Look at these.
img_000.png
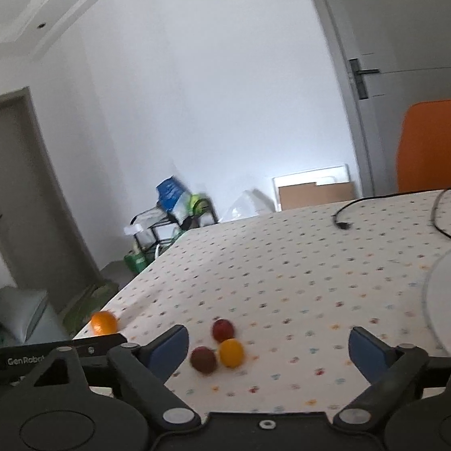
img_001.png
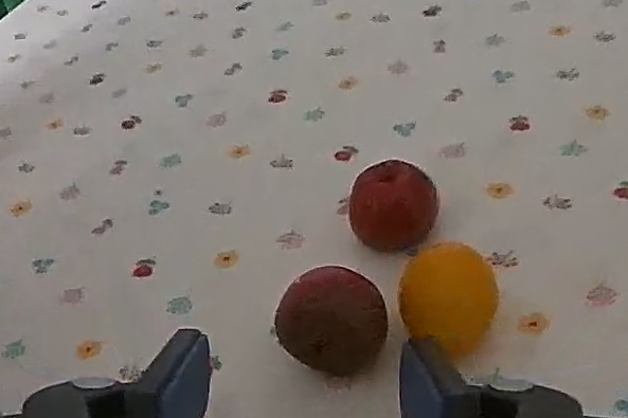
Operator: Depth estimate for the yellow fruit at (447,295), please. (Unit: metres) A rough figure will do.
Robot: around 0.18 m
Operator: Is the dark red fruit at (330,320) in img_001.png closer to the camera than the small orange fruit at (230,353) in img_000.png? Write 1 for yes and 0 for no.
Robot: 1
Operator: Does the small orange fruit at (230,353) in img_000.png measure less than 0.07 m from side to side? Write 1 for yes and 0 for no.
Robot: 1
